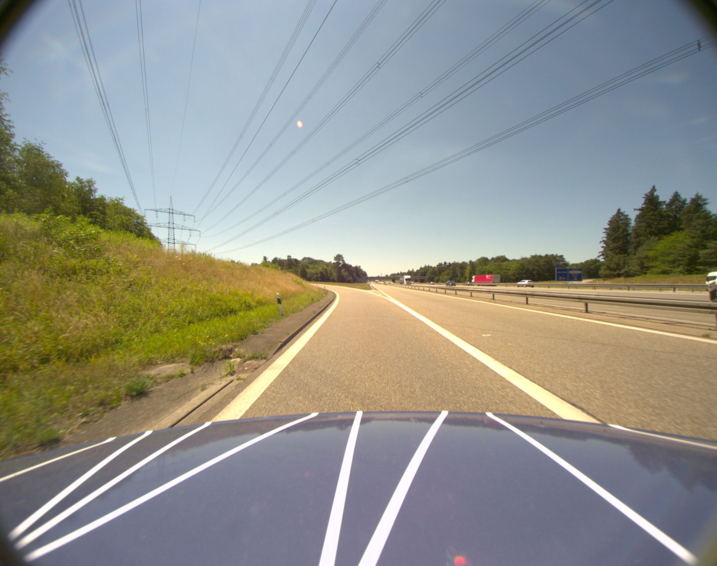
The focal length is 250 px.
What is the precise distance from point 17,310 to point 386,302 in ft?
60.2

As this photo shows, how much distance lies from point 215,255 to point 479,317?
17680 mm

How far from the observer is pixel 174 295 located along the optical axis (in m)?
9.27

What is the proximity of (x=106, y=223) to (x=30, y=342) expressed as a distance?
1512 inches

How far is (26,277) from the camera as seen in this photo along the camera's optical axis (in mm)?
6127

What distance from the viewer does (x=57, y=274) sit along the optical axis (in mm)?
7109

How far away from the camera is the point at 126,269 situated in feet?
29.7

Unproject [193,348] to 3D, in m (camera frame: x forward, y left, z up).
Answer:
(5.47, 3.61, -1.36)

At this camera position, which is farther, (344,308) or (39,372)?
(344,308)

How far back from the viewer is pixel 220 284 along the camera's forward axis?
47.4 ft

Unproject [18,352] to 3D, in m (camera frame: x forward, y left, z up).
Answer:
(4.06, 5.51, -1.07)

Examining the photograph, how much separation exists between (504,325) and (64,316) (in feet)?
40.8

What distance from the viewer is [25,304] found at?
538 centimetres

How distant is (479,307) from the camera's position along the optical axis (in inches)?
606

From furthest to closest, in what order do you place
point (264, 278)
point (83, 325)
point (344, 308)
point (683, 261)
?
point (683, 261)
point (264, 278)
point (344, 308)
point (83, 325)

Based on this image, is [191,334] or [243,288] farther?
[243,288]

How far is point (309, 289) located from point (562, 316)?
89.1 feet

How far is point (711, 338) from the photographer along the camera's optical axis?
6.82 m

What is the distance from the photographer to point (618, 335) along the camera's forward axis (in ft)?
24.0

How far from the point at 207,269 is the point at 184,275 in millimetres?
3510

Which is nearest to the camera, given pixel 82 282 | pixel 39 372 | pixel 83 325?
pixel 39 372

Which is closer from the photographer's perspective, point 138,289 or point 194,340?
point 194,340

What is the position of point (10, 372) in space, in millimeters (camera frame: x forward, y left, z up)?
(3634, 5038, -1253)
